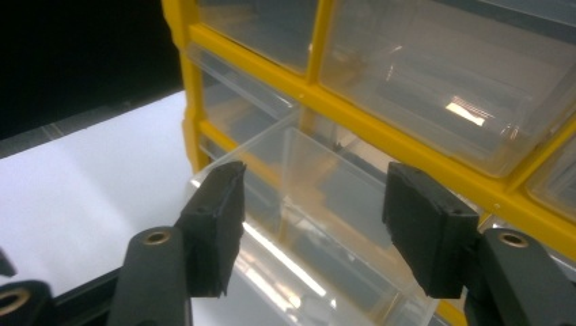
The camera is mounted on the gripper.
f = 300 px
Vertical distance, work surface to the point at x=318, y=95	21.5cm.
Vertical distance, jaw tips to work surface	23.0cm.
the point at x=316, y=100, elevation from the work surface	21.2cm.
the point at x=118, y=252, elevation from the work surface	0.0cm.
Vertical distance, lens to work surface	31.2cm.
